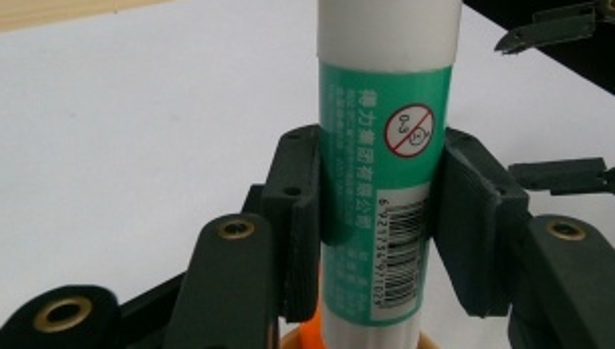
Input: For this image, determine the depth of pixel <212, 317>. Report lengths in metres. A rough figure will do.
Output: 0.06 m
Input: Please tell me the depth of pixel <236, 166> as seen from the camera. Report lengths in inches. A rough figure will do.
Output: 12 in
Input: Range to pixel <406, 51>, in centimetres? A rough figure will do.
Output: 8 cm
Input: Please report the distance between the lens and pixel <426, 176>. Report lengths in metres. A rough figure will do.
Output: 0.09 m
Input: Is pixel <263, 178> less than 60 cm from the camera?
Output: yes
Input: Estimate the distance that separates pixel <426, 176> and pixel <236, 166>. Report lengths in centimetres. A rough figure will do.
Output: 22 cm
